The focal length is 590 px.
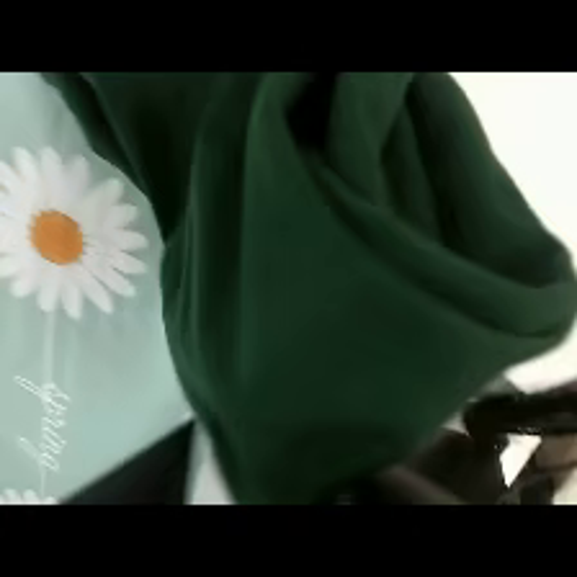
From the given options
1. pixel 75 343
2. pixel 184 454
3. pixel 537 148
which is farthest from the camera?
pixel 75 343

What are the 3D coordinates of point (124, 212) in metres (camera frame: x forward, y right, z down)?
(0.396, -0.084, -0.073)

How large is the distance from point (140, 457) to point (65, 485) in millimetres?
406

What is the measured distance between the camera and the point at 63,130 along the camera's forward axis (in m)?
0.377

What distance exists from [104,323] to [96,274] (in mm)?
41

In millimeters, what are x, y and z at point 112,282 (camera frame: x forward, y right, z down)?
(423, -99, -28)

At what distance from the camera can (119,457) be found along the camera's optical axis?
50.3 cm

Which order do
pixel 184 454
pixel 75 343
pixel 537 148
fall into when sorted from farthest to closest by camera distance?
1. pixel 75 343
2. pixel 537 148
3. pixel 184 454

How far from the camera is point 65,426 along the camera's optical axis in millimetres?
496

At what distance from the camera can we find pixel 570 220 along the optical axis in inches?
13.61

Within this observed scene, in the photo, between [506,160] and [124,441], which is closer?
[506,160]

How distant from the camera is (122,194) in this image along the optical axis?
1.280 feet

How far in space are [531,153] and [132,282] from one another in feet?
0.872

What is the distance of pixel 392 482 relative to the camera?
14.1 centimetres

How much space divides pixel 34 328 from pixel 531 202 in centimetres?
35.5

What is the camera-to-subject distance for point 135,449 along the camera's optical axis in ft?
1.625

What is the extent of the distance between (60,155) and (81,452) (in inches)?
10.03

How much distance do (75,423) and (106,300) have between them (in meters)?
0.126

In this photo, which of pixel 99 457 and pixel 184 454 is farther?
pixel 99 457

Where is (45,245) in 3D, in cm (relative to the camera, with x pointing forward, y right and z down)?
(41.7, -14.5, -5.3)

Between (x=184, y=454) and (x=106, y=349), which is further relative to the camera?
(x=106, y=349)

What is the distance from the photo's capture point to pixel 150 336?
440 millimetres

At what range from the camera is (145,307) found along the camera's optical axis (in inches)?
16.89
